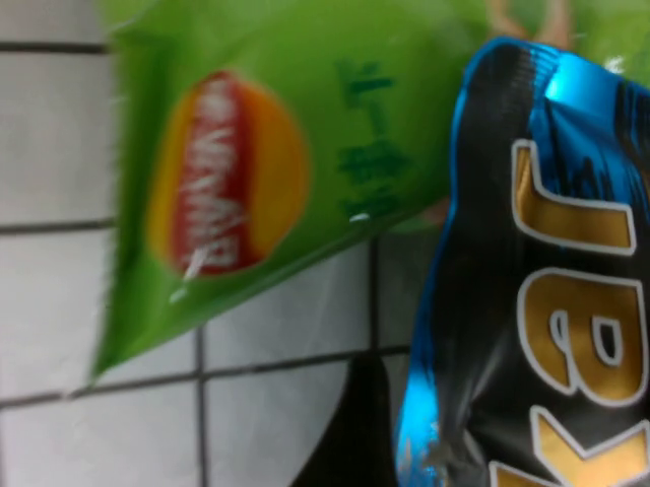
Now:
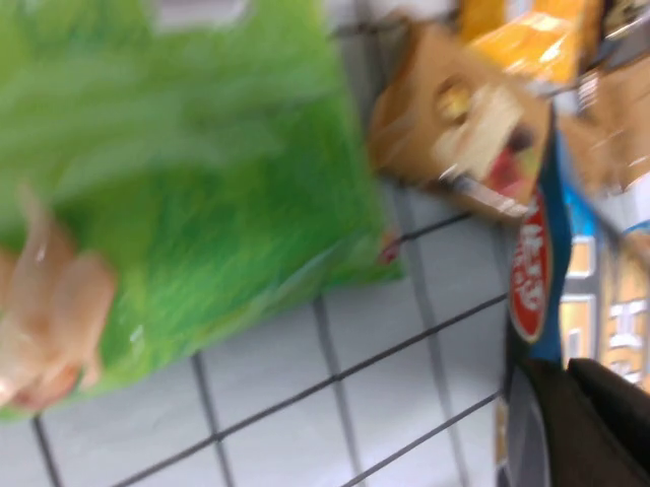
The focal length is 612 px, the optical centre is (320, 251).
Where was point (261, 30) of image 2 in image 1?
out of view
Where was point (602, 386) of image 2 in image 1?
on the gripper
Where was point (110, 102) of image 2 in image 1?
out of view
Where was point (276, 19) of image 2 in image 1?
out of view
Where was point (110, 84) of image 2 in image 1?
out of view
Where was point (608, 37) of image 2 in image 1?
out of view
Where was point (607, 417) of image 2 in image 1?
on the gripper
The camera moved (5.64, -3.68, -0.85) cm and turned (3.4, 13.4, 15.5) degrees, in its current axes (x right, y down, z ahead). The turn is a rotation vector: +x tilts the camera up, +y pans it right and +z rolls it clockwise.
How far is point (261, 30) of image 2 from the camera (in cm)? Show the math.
In image 1: out of view, so can't triangulate
Depth by eye ≈ 17.9 cm
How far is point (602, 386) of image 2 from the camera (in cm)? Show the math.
In image 1: it moves with the camera, so can't triangulate
Depth by eye ≈ 9.9 cm
